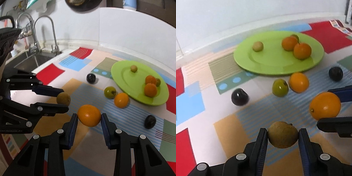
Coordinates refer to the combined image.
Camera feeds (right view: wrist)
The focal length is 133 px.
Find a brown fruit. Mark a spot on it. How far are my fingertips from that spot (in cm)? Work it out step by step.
Where the fingertips would meet: at (282, 132), depth ≈ 13.1 cm
Brown fruit: at (282, 134), depth ≈ 11.2 cm
Forward = object depth − fingertip depth = 11.2 − 13.1 = -1.9 cm
Right of the fingertips ≈ 0.0 cm
Down from the fingertips ≈ -0.3 cm
Total distance = √(forward² + right² + down²) = √((-1.9)² + 0.0² + (-0.3)²) = 1.9 cm
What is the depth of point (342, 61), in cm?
30.0
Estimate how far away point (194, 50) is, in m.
0.285
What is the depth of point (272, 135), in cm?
11.5
